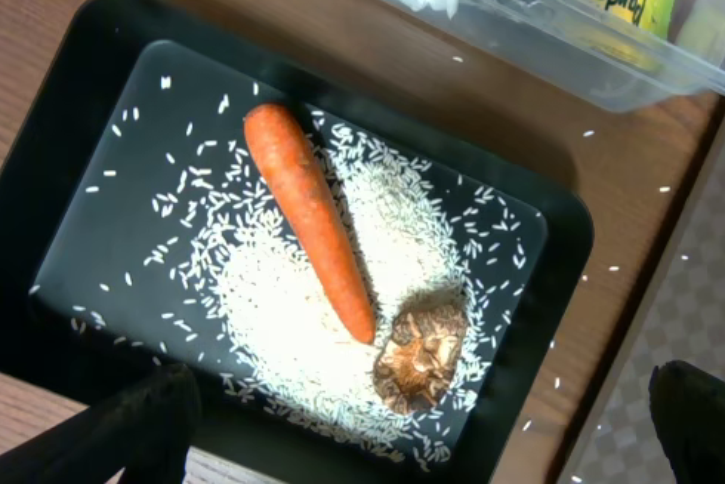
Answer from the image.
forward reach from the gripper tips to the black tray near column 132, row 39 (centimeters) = 19.4
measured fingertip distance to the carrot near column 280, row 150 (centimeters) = 17.4
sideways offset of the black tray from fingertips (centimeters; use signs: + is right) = -15.3
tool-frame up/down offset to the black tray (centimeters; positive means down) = -4.7
